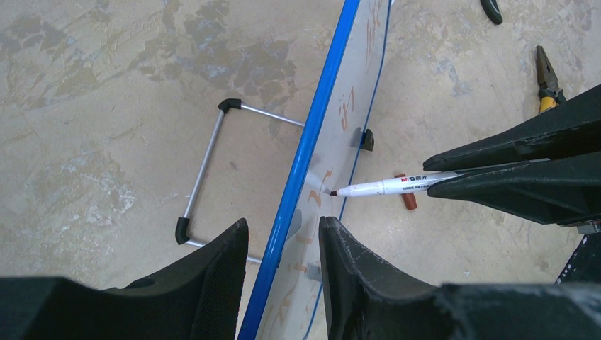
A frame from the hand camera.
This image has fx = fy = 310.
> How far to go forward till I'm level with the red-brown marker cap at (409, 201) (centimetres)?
Estimated 12.2 centimetres.
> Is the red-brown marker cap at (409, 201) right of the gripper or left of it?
Right, that's it.
